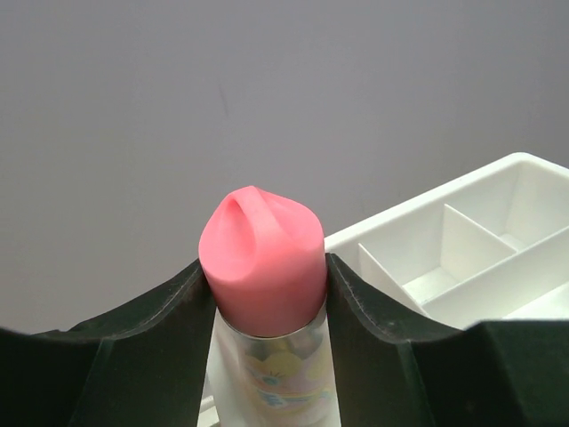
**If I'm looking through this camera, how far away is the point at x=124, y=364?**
2.4 inches

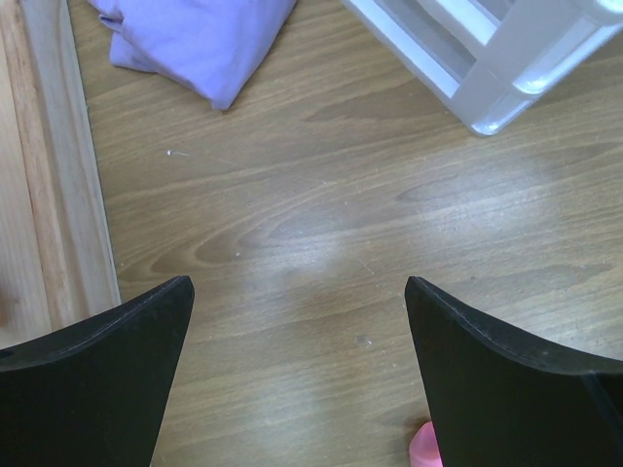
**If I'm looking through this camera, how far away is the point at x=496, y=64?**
7.5 inches

